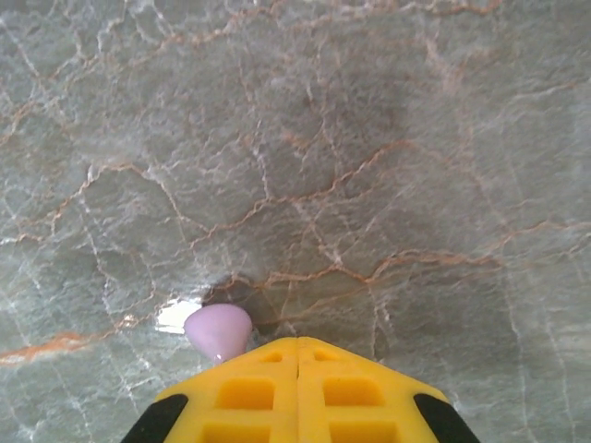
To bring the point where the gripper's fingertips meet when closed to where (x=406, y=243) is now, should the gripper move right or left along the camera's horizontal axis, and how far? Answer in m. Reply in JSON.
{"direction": "right", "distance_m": 0.025}

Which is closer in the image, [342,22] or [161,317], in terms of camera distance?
[342,22]

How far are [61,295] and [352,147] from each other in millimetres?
88

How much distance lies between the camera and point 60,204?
0.301 feet

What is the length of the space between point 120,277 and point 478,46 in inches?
3.97

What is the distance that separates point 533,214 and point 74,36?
11.1 centimetres

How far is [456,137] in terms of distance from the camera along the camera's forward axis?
3.08 inches

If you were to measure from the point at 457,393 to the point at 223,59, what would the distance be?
0.101m

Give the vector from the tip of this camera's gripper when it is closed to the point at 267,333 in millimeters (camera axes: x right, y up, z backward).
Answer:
(-9, 5, -1)

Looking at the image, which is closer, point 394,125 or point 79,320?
point 394,125

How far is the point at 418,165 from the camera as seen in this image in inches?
3.17

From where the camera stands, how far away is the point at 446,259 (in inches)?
3.35

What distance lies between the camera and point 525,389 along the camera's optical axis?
0.091 meters

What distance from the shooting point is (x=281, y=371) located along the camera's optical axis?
0.072 meters

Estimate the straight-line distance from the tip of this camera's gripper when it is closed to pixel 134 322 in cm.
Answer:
4.6

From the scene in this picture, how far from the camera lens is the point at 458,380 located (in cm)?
9.2

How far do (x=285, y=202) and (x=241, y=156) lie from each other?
1.5 centimetres

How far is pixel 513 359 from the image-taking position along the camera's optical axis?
0.294ft

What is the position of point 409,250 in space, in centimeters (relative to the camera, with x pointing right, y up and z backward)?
(2.6, -0.8, -8.5)

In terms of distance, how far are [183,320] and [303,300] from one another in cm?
3.3

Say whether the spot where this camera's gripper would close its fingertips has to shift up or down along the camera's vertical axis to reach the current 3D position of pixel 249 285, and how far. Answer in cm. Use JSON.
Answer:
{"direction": "up", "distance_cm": 1.8}

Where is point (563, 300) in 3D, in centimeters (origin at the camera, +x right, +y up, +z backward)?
(6.3, -1.9, -8.5)

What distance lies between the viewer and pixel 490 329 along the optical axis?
8.8cm

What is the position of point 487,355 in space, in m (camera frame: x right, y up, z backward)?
(0.047, -0.035, -0.090)
